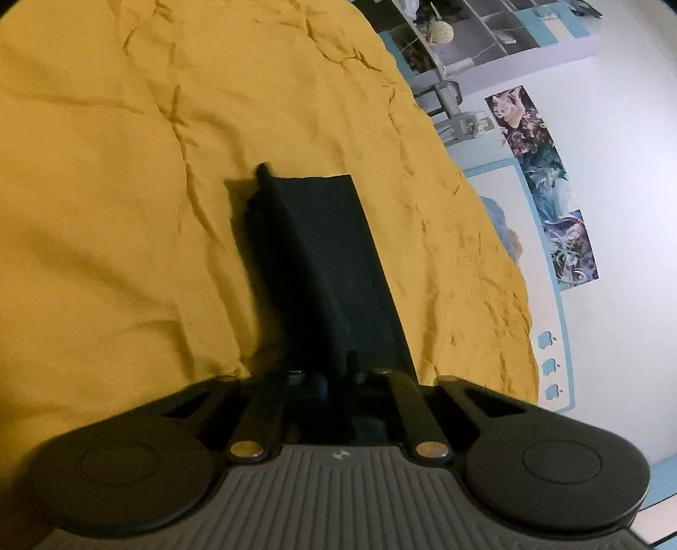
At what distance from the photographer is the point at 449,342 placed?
1.359ft

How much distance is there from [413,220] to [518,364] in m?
1.093

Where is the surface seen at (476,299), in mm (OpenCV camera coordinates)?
(383, 44, 843)

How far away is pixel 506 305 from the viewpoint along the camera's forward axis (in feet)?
3.898

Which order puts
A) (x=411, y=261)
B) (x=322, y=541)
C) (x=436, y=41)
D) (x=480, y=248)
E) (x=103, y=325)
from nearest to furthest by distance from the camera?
(x=322, y=541), (x=103, y=325), (x=411, y=261), (x=480, y=248), (x=436, y=41)

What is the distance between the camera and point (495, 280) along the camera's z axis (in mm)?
1101

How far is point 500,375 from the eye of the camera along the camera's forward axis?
1.031m

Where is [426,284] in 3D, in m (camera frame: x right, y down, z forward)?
(0.100, 0.001, 0.356)

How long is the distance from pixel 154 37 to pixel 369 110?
0.950ft

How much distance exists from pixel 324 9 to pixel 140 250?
34.7cm

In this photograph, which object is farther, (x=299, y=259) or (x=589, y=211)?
(x=589, y=211)

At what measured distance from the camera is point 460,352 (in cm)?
46.4

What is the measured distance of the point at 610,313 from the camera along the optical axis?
1393 mm

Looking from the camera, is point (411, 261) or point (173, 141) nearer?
point (173, 141)

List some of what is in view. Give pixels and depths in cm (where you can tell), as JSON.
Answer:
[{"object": "pants", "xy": [322, 254]}, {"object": "mustard-yellow quilt", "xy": [106, 212], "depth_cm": 7.4}]

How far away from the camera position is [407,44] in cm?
142.8

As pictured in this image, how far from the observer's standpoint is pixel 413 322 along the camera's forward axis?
290 millimetres

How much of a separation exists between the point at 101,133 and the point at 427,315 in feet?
1.050
